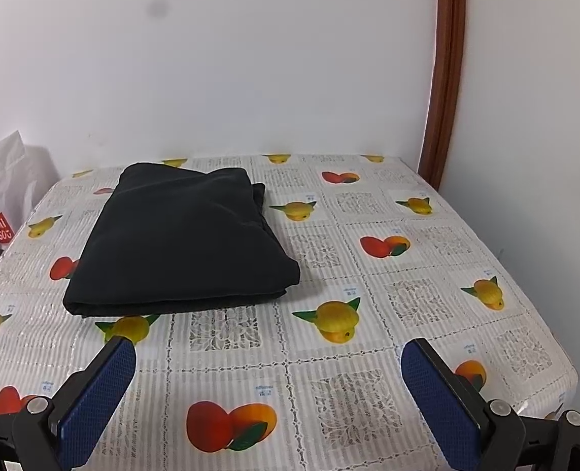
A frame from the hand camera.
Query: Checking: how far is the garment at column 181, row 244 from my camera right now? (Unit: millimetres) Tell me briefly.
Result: Roughly 372 mm.
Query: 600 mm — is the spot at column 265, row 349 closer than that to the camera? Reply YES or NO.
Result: YES
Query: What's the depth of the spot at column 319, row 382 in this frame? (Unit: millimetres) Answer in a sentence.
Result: It's 281 mm away.
